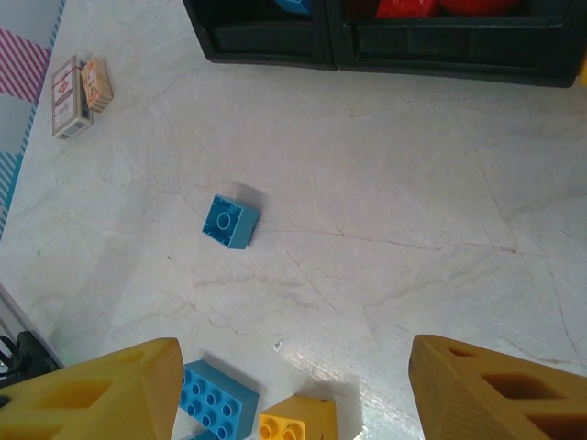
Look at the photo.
The orange brick at pixel <296, 423> has a depth from the camera of 19.8 centimetres.
The distance between the lens and the longer blue brick at pixel <216, 399> is 25.3 centimetres.
From the viewpoint of this photo, the small blue brick at pixel <229, 221> is 26.4 centimetres away.
Comparing how far point <92, 143> and point <363, 284> are from the camera, the nearer is point <363, 284>.
